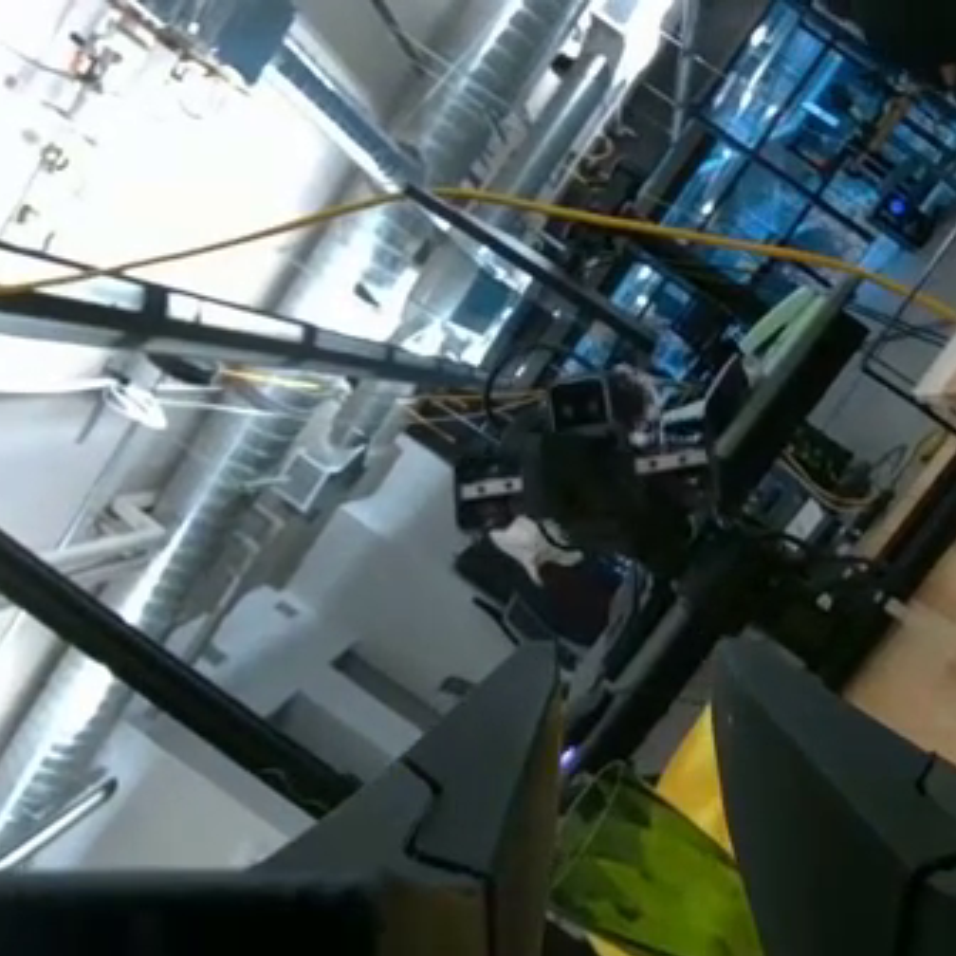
Q1. How far from the camera would you say the green tumbler @ (647, 886) is in millimetres?
A1. 489 mm.

